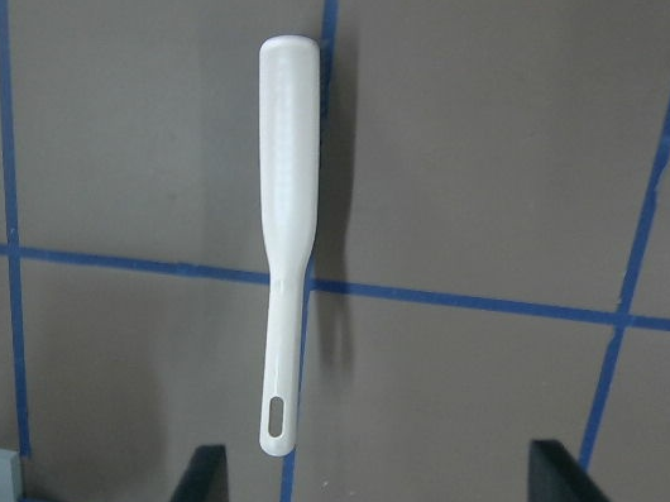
How far into the scene is pixel <339, 133>, counting from the camera? Reply in plain English.

That's 42.5cm.

Please tell me the depth of pixel <312, 133> as seen from the camera. Reply in plain English.

Around 37.7cm.

From the camera, how far is pixel <596, 345>? Reply in plain English.

The camera is 45.3cm from pixel <596, 345>.

Along the optical axis, what's the offset from pixel <218, 477> to pixel <513, 281>? Reply in plain English.

It's 30.9cm farther away.

the depth at pixel <125, 376>? Reply in plain English.

That's 49.6cm.

How far is pixel <245, 118> from pixel <339, 133>? Reply in plain English.

roughly 7.0cm

From this vantage point, how far off is pixel <245, 118>? Reply in plain English.

42.8cm, roughly.

